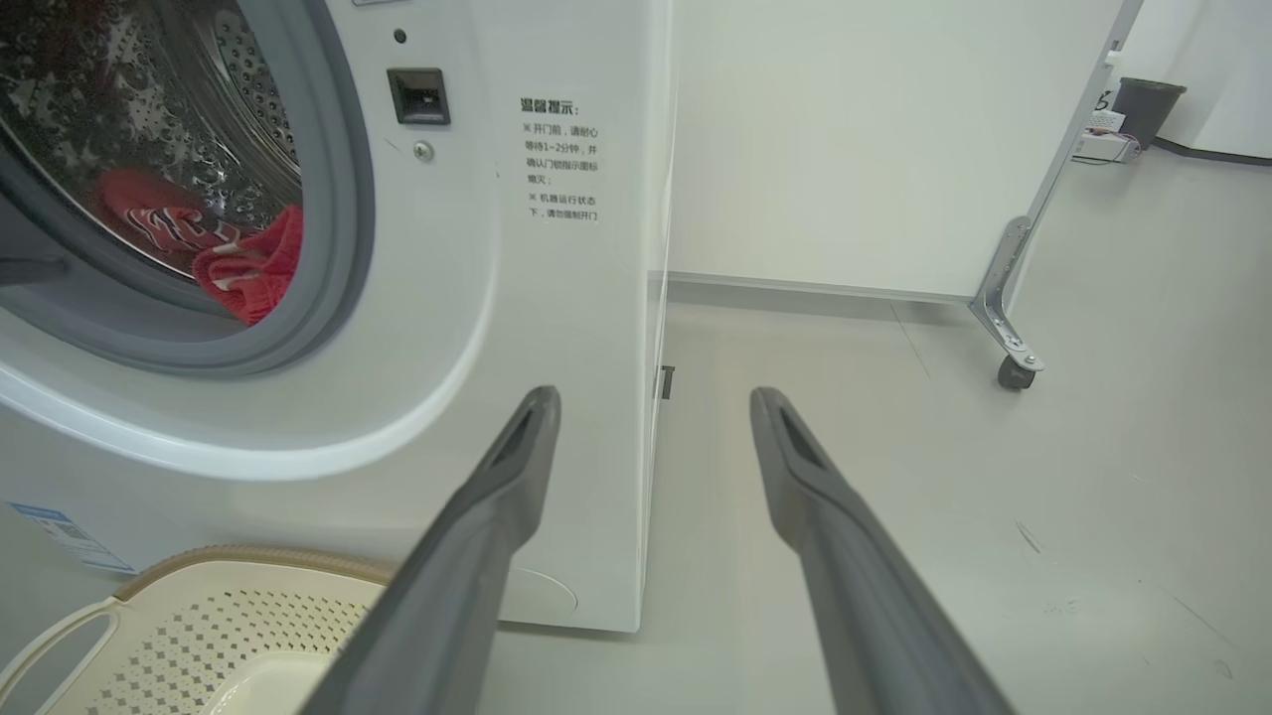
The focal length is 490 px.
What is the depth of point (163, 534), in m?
0.39
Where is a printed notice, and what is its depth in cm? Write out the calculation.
Location: (562, 137)
Edges: (560, 224), (562, 98)
Size in pixels = sqrt((562 - 560)^2 + (224 - 98)^2) = 126 px
Actual size ≈ 4.5 cm
Distance from the camera = focal length * actual size / size in pixels = 490 * 4.5 / 126 = 17.5 cm
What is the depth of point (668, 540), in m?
0.54
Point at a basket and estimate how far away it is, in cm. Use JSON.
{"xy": [236, 614], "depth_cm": 39.2}
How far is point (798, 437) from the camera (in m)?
0.09
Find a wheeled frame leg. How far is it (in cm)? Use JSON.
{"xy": [1022, 363], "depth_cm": 73.6}
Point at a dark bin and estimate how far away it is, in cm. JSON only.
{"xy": [1146, 97], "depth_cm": 205.5}
